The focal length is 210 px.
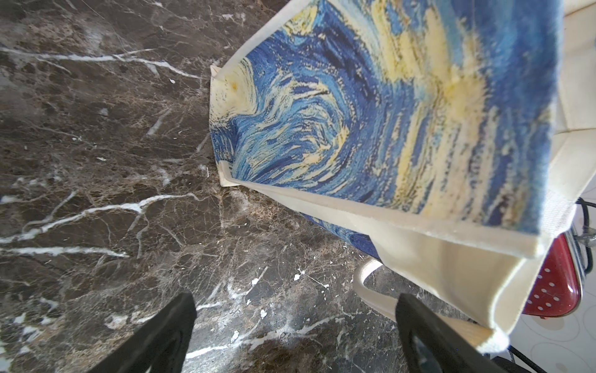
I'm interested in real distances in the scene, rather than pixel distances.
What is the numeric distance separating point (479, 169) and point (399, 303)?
0.215ft

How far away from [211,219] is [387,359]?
37.0 cm

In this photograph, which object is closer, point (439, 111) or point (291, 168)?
point (439, 111)

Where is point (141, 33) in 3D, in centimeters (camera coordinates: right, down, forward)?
(-19.4, -18.0, 26.1)

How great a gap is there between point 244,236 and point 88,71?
244 millimetres

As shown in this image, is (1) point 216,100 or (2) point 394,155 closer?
(2) point 394,155

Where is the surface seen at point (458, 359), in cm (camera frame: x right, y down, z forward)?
(4.8, 4.8, 6.1)

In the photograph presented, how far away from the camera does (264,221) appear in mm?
295

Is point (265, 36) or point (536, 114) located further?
point (265, 36)

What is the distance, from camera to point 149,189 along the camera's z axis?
0.233 m

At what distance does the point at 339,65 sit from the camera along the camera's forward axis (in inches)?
5.90

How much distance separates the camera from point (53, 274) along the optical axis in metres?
0.184

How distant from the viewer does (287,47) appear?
0.179 metres

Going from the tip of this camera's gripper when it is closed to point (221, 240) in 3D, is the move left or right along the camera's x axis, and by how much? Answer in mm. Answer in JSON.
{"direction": "left", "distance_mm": 92}

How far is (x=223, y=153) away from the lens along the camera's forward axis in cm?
27.9

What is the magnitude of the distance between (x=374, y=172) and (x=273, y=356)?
26.2 centimetres

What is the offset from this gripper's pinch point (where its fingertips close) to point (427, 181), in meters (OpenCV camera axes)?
(0.066, -0.052, 0.009)

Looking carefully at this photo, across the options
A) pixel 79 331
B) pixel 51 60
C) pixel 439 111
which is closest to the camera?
pixel 439 111

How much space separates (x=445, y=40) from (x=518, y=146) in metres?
0.057

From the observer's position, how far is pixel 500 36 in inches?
3.43

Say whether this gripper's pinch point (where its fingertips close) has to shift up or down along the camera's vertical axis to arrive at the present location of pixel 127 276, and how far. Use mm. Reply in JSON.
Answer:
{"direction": "down", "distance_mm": 35}

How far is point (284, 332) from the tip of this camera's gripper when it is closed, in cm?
22.5

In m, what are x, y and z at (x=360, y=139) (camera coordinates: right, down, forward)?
(0.044, -0.029, 0.140)

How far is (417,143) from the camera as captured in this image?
0.111m

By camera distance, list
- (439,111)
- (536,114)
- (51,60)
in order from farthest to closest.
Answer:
(51,60) > (439,111) > (536,114)

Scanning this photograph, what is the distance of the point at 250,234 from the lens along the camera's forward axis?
282mm

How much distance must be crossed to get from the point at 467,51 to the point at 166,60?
0.317 m
